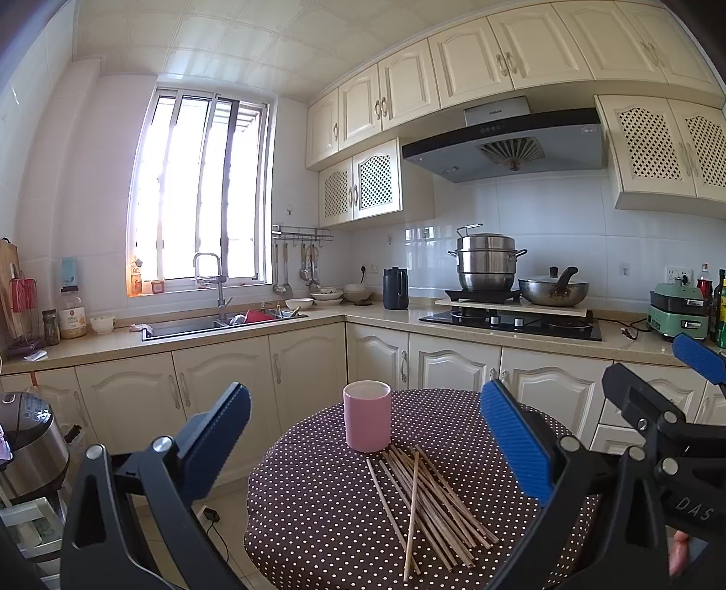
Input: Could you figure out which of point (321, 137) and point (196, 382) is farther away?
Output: point (321, 137)
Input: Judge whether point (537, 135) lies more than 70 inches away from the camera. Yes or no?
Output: no
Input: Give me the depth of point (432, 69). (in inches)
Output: 41.0
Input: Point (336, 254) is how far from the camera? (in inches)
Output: 81.3
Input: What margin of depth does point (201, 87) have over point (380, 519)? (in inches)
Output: 39.0
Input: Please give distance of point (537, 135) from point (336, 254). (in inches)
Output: 61.6
